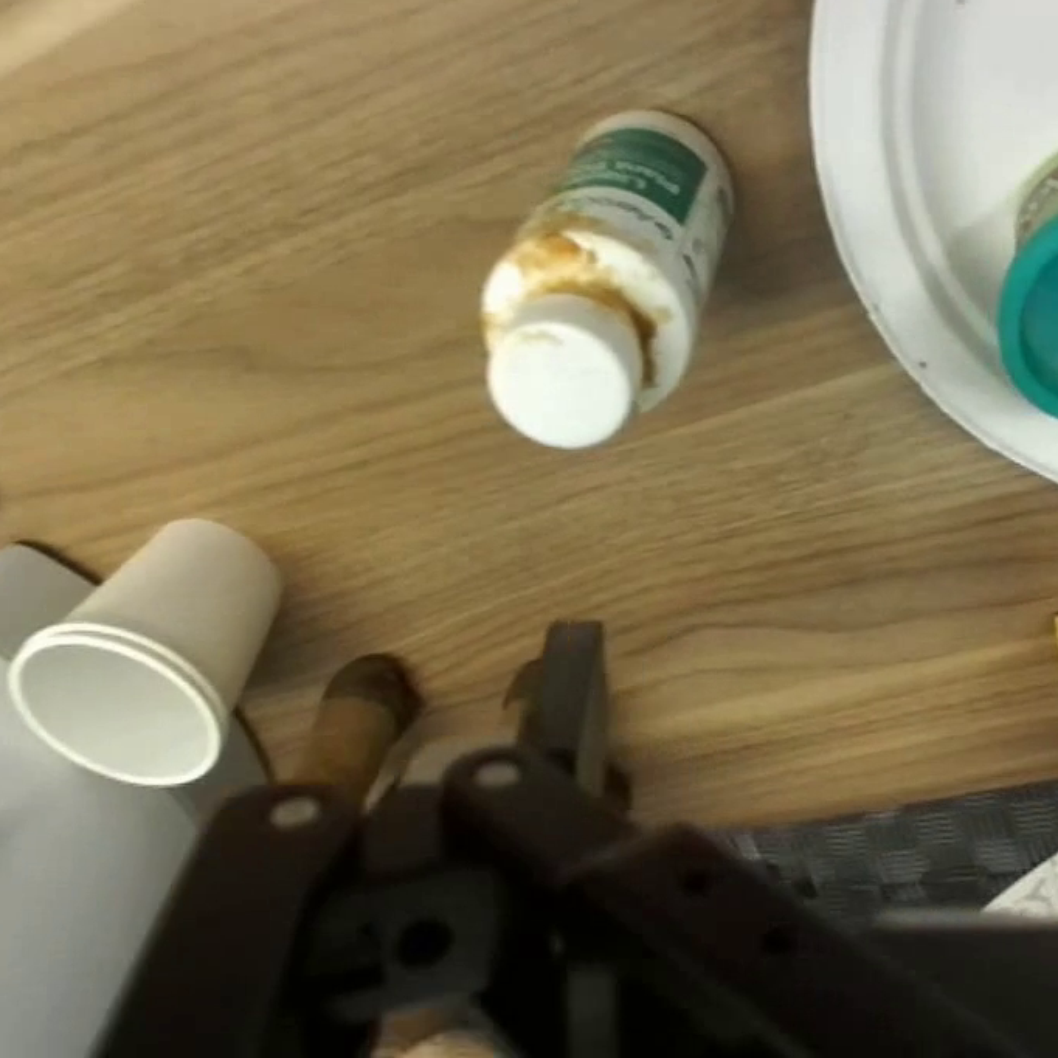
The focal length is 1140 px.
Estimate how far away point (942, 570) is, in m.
0.341
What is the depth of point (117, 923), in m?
0.351
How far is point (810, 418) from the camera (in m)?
0.316
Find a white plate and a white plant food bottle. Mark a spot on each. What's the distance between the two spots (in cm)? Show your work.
White plate: at (998, 47), depth ≈ 24.9 cm
White plant food bottle: at (599, 284), depth ≈ 21.3 cm
Gap across the image ≈ 10.3 cm
Depth gap = 24.9 - 21.3 = 3.6 cm
Straight-line distance = √(gap across the image² + depth gap²) = √(10.3² + 3.6²) = 10.9 cm
